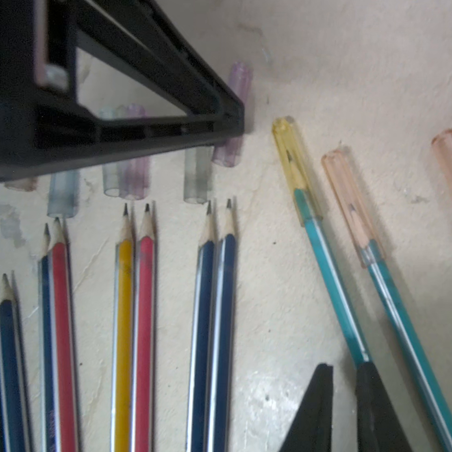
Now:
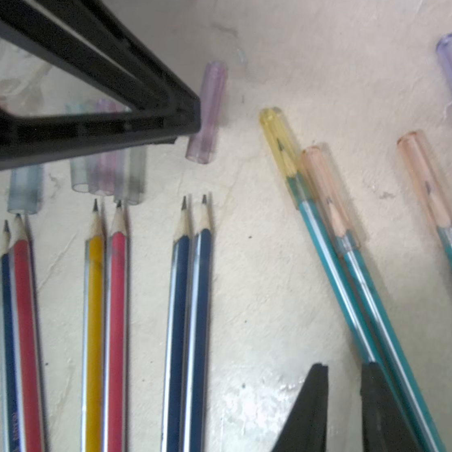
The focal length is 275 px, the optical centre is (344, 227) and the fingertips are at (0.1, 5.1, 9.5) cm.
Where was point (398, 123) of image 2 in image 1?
[432, 120]
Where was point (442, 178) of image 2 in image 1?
out of view
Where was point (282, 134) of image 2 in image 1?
[293, 145]
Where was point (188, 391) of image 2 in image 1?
[212, 400]
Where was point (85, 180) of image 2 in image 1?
[117, 185]
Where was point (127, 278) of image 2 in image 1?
[155, 282]
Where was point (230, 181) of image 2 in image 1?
[254, 184]
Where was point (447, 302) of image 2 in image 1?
out of view
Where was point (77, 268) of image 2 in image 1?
[109, 271]
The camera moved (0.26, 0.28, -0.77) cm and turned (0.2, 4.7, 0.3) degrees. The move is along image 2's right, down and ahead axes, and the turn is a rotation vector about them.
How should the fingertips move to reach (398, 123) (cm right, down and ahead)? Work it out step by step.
Match in image 1: (432, 120)
Lens distortion: small
With the camera's turn undone = (432, 120) rotated by (-0.2, -4.7, -0.3) degrees = (407, 123)
Parallax in x = 407 - 398 = 9 px, too small to triangulate
Depth by eye ~ 12.7 cm
Right of the camera ~ 2.5 cm
Down from the camera ~ -4.5 cm
Offset = (right, down, depth) - fingertips = (2.5, -4.5, 12.7) - (0.1, 5.1, 9.5) = (2.4, -9.6, 3.2) cm
If I closed now, would that point be between the fingertips? no
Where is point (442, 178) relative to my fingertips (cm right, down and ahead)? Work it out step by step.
Match in image 1: out of view, so can't triangulate
Depth by eye ~ 12.0 cm
Right of the camera = (x - centre x) * depth / focal length = (442 - 344) * 12.0 / 275 = 4.3 cm
Down from the camera = (y - centre y) * depth / focal length = (178 - 227) * 12.0 / 275 = -2.1 cm
Offset = (right, down, depth) - fingertips = (4.3, -2.1, 12.0) - (0.1, 5.1, 9.5) = (4.2, -7.2, 2.5) cm
If I closed now, would that point be between the fingertips? no
